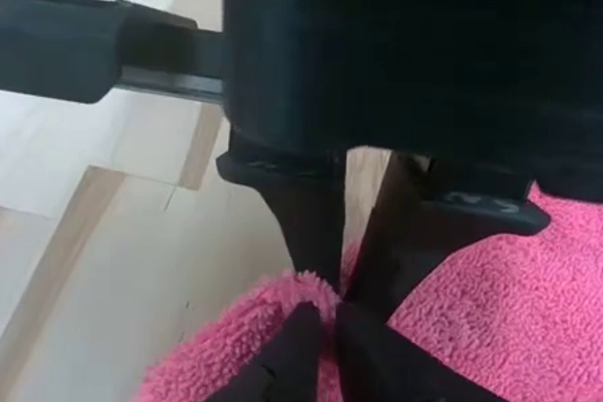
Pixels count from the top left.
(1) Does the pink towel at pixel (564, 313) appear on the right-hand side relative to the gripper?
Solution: yes
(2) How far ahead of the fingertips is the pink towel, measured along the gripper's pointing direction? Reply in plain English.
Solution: 5.9 cm forward.
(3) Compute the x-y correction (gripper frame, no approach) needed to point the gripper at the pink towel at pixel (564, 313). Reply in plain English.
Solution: Shift 10.2 cm right and 3.3 cm down.
